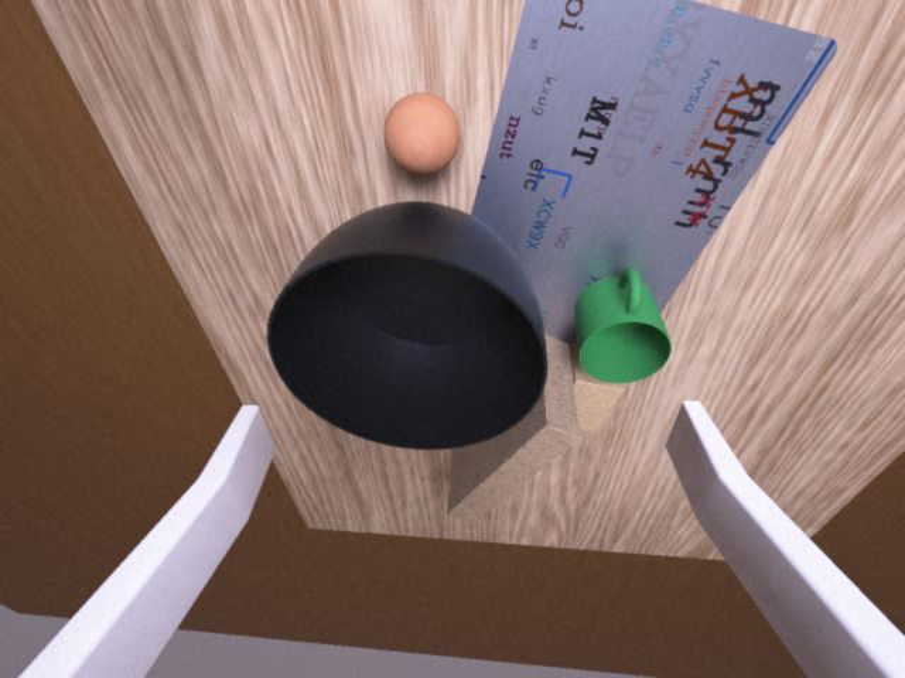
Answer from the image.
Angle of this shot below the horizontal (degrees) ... 47
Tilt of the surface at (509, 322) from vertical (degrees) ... 25
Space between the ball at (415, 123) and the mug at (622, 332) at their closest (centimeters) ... 17.7
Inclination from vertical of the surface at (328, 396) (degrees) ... 2
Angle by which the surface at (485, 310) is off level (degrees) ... 0
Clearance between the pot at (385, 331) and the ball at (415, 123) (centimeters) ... 2.3
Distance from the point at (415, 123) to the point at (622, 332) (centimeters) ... 30.1
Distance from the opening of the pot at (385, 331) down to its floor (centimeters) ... 11.9
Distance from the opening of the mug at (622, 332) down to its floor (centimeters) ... 6.5
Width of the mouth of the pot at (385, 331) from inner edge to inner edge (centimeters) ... 22.1
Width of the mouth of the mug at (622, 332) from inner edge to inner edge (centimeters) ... 7.7
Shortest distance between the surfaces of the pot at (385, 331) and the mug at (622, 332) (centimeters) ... 3.9
